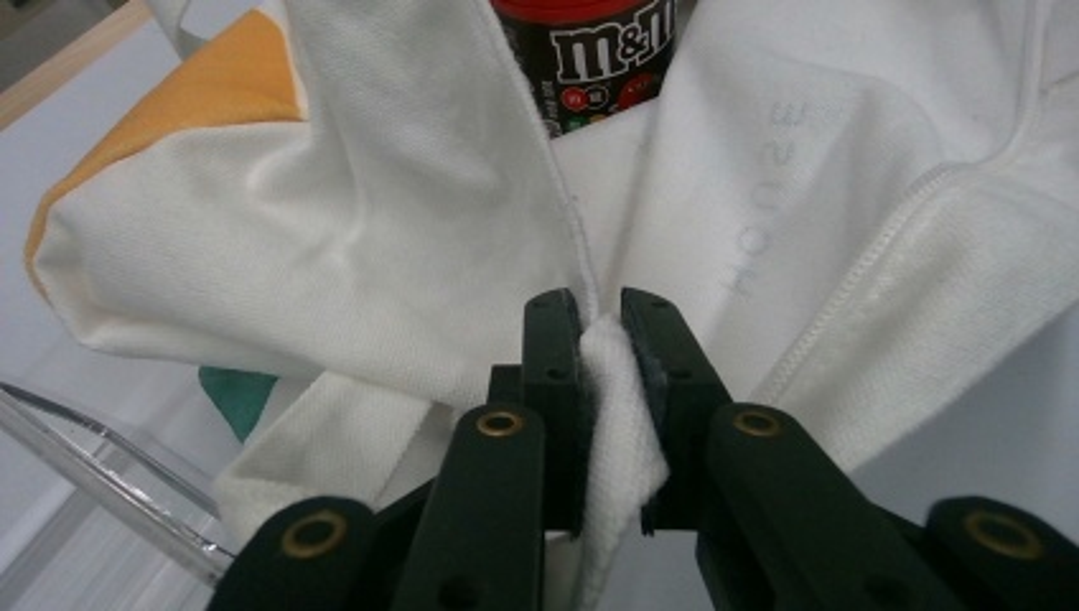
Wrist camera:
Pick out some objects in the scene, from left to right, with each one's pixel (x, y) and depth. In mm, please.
- M&M's container: [584, 62]; 175 mm
- clear plastic tray: [1014, 439]; 138 mm

